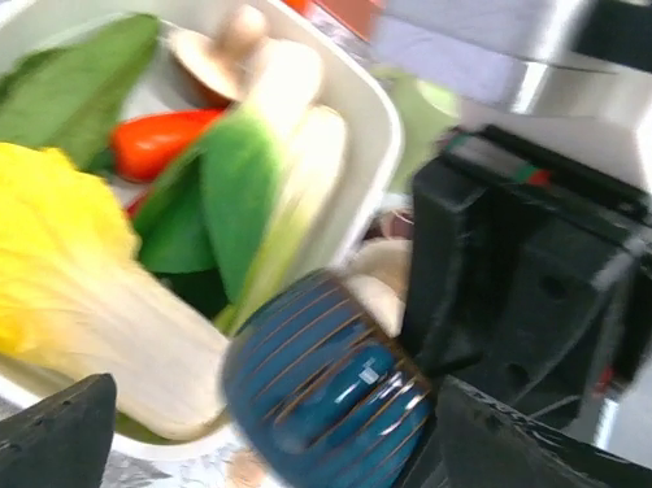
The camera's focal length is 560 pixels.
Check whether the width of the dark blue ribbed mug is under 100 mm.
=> Yes
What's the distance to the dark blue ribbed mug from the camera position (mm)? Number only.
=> 175
